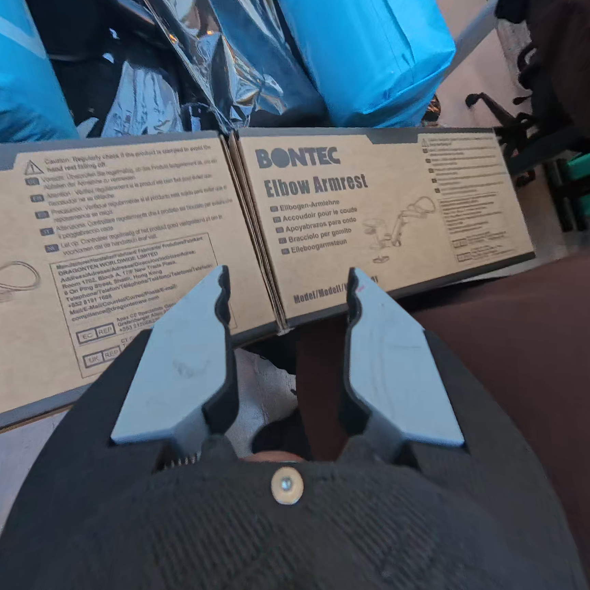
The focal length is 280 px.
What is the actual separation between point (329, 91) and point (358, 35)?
4.2 centimetres

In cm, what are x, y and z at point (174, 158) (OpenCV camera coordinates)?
(-7.7, -8.6, 17.2)

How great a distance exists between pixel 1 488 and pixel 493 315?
51.40 inches

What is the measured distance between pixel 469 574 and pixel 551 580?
0.015m

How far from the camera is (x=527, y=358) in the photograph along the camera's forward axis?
16.6 cm

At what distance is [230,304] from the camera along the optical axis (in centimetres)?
17.2

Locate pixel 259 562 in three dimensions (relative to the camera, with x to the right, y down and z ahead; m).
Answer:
(-0.005, 0.040, 0.041)

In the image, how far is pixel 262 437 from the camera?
3.399 ft

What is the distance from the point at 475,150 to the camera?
10.85 inches

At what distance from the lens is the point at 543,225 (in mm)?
1924

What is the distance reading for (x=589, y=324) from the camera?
0.511 feet

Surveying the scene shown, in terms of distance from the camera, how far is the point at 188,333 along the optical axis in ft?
0.289

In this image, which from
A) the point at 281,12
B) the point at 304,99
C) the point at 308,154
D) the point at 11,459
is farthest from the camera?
the point at 11,459

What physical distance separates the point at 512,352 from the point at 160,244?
0.225 meters

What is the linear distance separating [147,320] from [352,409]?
0.130 metres

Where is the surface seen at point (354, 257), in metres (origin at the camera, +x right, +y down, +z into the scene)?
(0.044, -0.028, 0.209)

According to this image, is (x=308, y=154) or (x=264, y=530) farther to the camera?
(x=308, y=154)

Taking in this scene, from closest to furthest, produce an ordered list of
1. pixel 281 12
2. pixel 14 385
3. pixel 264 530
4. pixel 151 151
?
pixel 264 530
pixel 14 385
pixel 151 151
pixel 281 12

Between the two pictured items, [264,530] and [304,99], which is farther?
[304,99]

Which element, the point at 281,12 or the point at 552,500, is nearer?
the point at 552,500

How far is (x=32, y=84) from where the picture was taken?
0.158 m

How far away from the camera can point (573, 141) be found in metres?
1.117

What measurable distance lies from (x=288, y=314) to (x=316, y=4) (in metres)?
0.266
